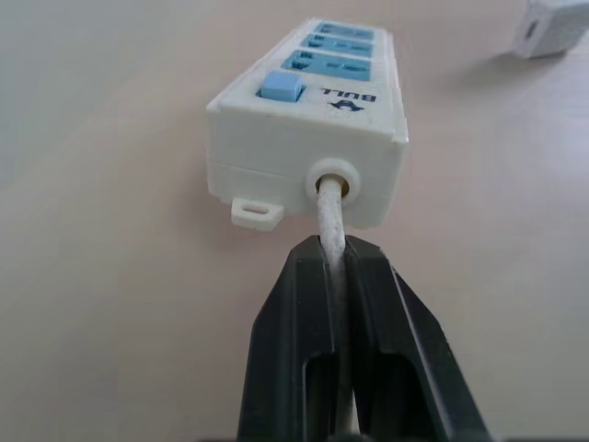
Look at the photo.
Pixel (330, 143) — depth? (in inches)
4.1 in

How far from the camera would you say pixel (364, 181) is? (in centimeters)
10.8 cm

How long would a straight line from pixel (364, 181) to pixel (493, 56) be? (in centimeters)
23.9 cm

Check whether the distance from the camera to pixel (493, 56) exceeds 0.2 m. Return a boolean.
True

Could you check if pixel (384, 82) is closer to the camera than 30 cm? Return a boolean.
True

